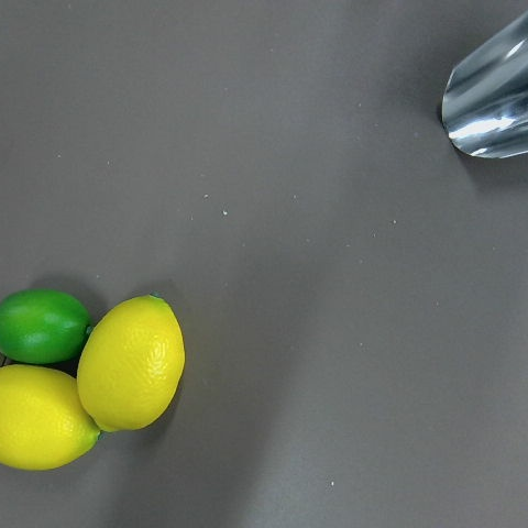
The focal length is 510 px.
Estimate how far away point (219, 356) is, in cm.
36.3
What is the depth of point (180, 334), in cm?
34.5
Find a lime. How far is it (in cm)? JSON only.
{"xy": [40, 327], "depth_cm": 34.0}
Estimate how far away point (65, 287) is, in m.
0.389
